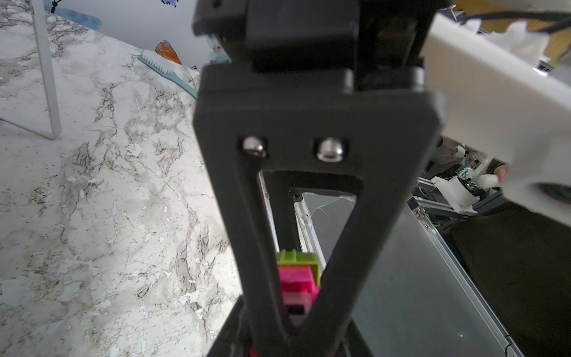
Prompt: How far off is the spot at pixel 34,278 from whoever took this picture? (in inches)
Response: About 7.7 inches.

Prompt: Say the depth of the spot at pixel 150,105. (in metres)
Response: About 0.396 metres.

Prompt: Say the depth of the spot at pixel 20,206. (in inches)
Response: I'd estimate 8.7 inches.

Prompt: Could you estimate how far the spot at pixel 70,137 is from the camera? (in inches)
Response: Roughly 11.4 inches from the viewpoint.

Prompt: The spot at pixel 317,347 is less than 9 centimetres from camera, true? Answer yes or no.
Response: Yes

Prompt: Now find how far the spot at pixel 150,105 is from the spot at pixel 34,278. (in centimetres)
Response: ~28.5 centimetres

